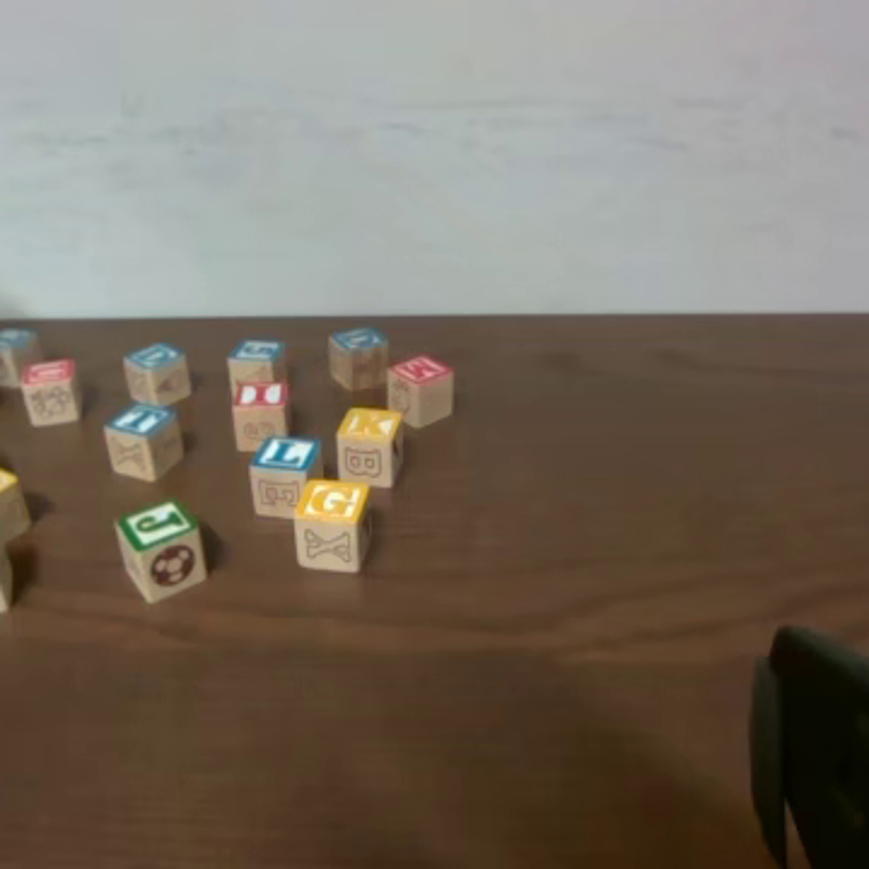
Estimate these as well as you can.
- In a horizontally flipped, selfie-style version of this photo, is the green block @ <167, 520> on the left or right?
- right
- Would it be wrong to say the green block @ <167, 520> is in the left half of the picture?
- no
